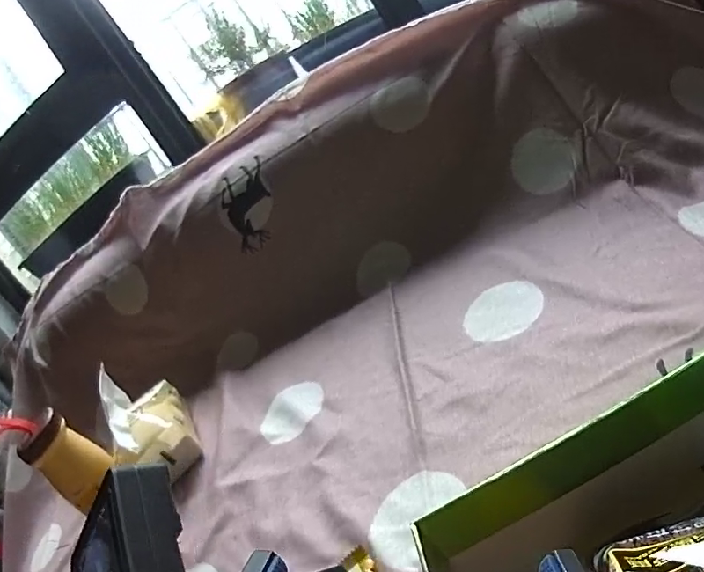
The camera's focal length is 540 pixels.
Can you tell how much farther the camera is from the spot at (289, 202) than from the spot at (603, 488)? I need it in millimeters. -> 385 mm
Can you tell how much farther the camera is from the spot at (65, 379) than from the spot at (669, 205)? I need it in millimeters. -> 280 mm
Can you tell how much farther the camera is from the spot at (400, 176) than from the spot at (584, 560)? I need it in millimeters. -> 354 mm
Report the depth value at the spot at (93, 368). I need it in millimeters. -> 678 mm
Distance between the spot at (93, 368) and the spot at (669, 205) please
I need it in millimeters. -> 697 mm
